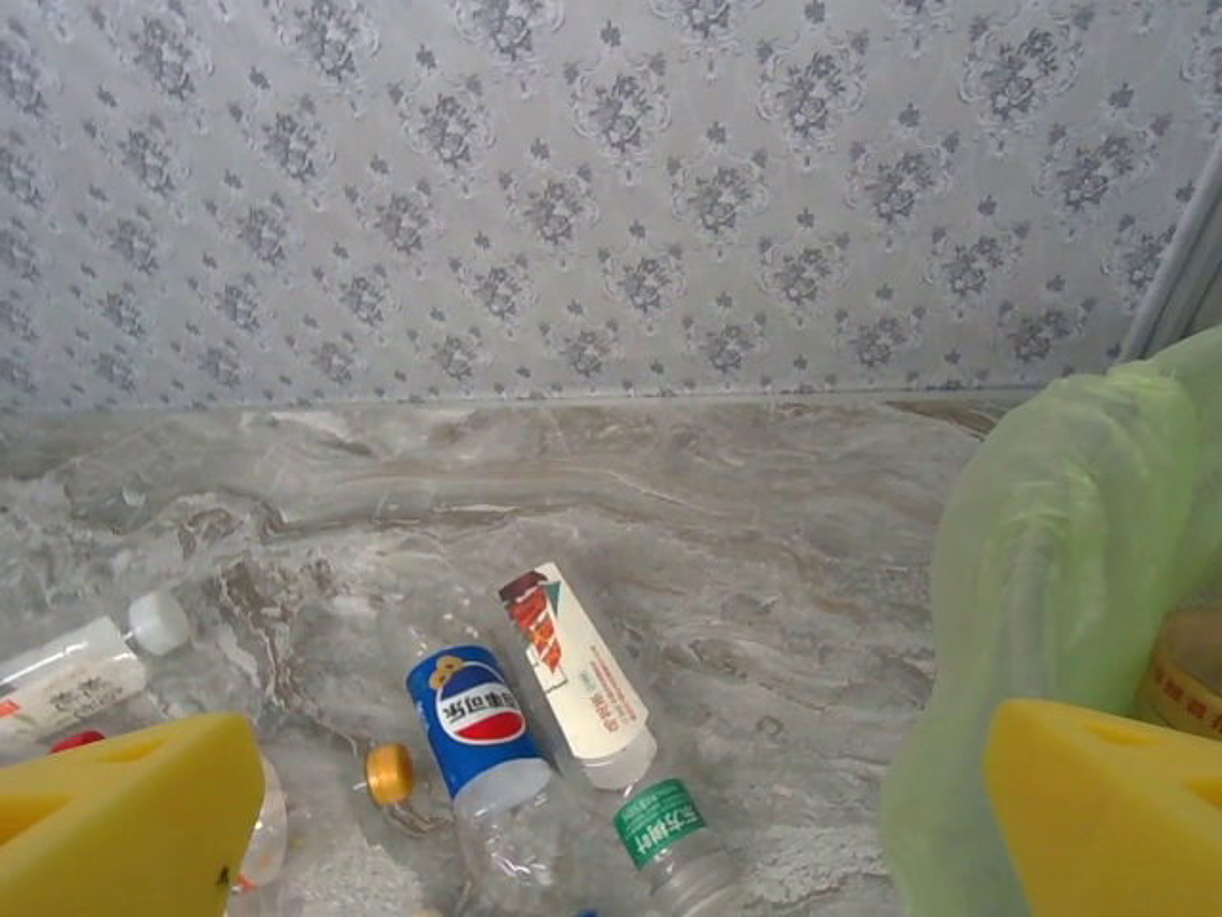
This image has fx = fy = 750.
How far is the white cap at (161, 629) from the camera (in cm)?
49.6
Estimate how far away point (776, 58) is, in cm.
43.3
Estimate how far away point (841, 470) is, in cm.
54.1
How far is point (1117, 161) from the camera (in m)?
0.452
